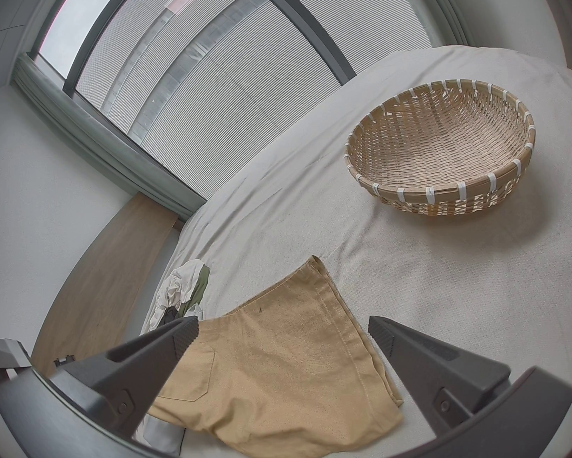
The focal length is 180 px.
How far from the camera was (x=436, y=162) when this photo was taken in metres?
0.234

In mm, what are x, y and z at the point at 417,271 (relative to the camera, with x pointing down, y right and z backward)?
(49, 152, -180)

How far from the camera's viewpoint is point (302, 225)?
376mm

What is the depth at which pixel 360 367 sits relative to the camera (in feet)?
0.537

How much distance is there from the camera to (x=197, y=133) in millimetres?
1094

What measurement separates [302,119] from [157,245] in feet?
4.009

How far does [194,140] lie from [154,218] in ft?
2.122

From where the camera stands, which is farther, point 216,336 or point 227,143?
point 227,143

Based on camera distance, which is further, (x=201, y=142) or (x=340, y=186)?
(x=201, y=142)

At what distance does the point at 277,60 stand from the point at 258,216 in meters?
1.064

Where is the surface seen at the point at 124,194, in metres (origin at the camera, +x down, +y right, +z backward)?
(-0.268, -1.278, -1.125)

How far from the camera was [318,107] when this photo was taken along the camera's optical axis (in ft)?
2.856

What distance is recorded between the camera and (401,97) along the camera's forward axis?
0.256 metres

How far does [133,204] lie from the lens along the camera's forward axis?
1.087 metres

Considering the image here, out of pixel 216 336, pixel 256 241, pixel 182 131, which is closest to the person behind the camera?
pixel 216 336

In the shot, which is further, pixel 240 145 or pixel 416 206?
pixel 240 145

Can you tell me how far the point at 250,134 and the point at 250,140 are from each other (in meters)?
0.044

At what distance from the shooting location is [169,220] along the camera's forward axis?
127.6 centimetres

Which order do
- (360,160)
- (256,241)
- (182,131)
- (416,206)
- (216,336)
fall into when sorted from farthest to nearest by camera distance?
(182,131), (256,241), (216,336), (360,160), (416,206)

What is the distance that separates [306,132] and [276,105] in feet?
1.739

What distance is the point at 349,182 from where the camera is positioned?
0.353 meters

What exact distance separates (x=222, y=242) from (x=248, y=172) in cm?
49.3

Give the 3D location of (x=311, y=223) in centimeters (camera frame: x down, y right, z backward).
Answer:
(-1.0, 5.1, -36.0)
